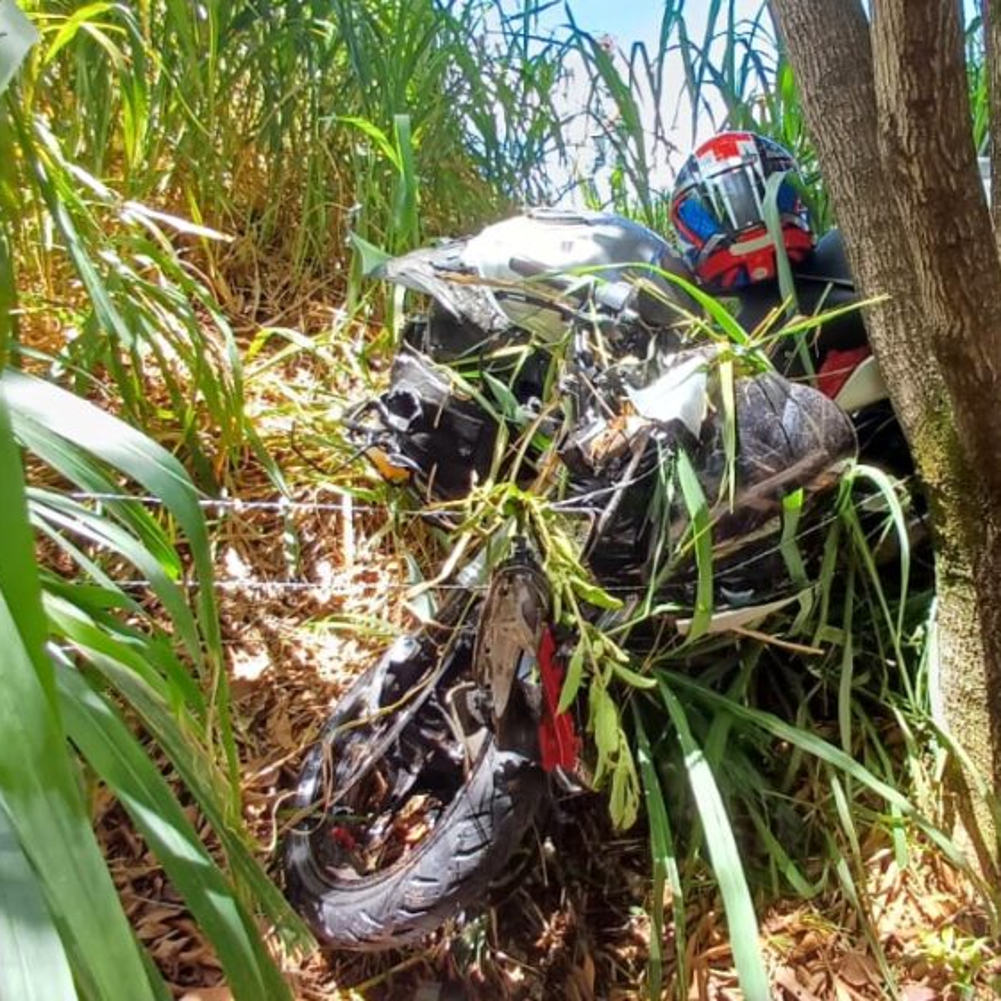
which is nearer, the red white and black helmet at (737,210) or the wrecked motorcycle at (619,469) It looks like the wrecked motorcycle is nearer.
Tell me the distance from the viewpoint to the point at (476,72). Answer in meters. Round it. The camera is 2.62 m from the point at (476,72).
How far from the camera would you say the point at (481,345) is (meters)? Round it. 1.94 m or so.
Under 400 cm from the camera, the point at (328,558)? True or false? True.
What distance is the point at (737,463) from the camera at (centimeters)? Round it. Roughly 167 cm.
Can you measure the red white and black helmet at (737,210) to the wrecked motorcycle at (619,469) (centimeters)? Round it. roughly 63 cm
